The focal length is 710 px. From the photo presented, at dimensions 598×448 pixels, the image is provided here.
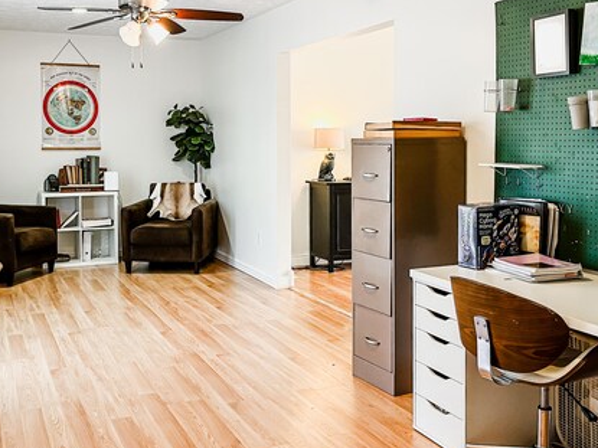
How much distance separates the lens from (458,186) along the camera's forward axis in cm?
376

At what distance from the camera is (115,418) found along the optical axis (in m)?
3.30

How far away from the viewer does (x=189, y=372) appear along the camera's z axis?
3969mm

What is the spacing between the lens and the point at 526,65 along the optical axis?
3316mm

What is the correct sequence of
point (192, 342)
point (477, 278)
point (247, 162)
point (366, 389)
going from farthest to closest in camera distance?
1. point (247, 162)
2. point (192, 342)
3. point (366, 389)
4. point (477, 278)

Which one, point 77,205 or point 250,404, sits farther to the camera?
point 77,205

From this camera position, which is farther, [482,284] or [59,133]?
[59,133]

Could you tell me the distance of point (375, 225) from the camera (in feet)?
12.2

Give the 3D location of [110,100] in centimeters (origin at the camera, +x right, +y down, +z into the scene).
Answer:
(-208, -137, 765)

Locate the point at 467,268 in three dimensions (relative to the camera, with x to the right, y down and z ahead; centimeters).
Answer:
(75, 20, 321)

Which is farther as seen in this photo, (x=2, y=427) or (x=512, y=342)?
(x=2, y=427)

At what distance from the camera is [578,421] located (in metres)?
3.03

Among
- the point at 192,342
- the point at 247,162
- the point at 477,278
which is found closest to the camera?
the point at 477,278

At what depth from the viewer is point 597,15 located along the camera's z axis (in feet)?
9.60

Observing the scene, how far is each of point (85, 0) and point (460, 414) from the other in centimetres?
441

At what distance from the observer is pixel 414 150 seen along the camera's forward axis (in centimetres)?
360

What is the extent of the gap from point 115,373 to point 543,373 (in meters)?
2.38

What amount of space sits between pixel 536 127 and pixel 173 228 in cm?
414

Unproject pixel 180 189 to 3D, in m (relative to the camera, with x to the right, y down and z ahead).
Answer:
(-1.24, -0.36, 7.31)

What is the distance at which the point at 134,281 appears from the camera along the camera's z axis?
6495 mm

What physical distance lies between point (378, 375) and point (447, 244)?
30.6 inches

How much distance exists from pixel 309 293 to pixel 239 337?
1.45 meters

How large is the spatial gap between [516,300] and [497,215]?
86cm
